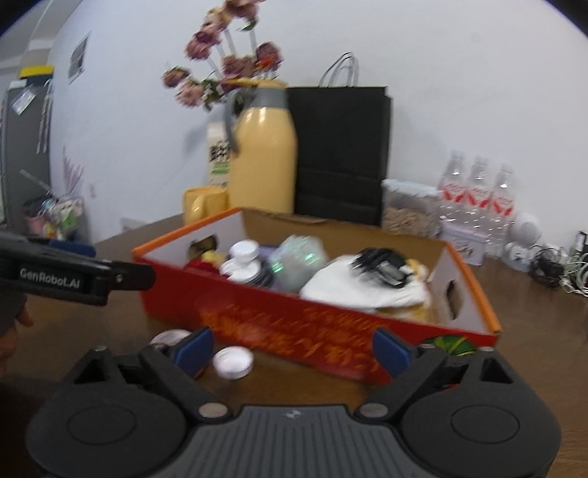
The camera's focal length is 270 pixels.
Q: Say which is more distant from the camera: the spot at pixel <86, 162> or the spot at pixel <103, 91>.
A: The spot at pixel <86, 162>.
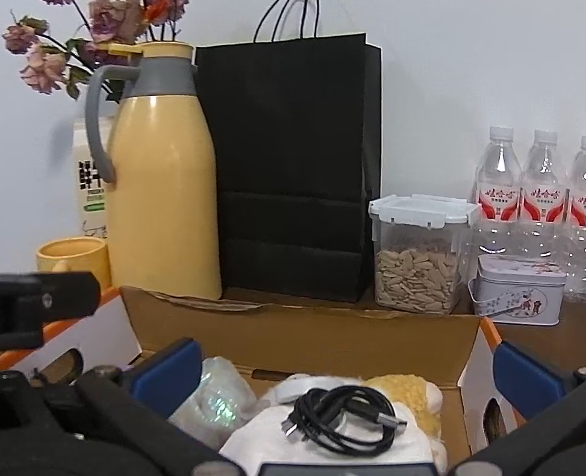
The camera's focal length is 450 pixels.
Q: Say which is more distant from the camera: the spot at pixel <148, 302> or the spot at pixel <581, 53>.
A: The spot at pixel <581, 53>.
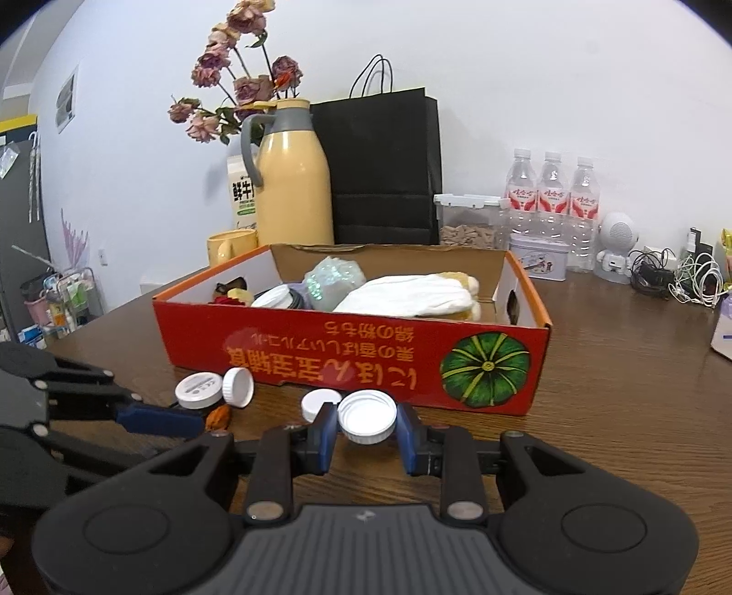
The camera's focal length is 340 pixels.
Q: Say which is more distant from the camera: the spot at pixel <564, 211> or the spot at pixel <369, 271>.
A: The spot at pixel <564, 211>.
